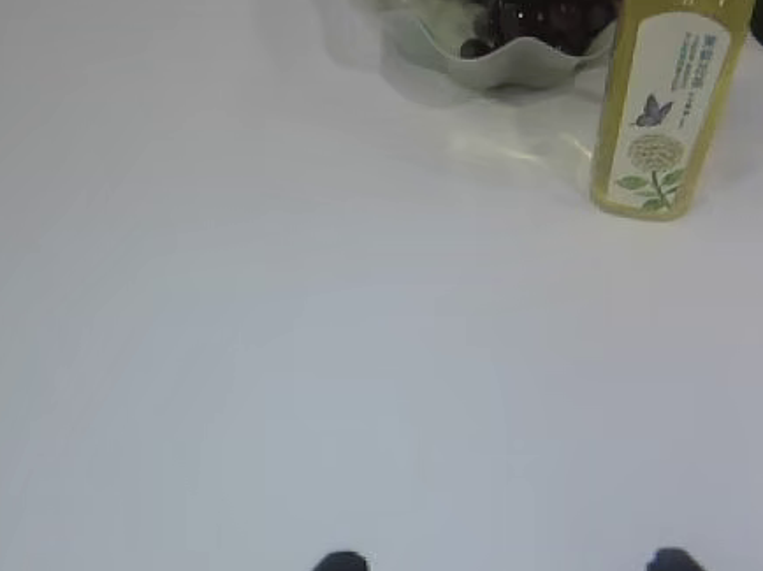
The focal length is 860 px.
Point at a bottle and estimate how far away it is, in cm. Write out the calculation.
Location: (679, 41)
Edges: (606, 86), (722, 108)
Size in the image = √((722 − 606)² + (108 − 86)²) = 118 px
True size ≈ 5.5 cm
Distance = focal length × true size ÷ size in the image = 860 × 5.5 ÷ 118 = 40.1 cm
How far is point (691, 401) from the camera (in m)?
0.40
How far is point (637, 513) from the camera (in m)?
0.37
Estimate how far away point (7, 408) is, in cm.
38.1
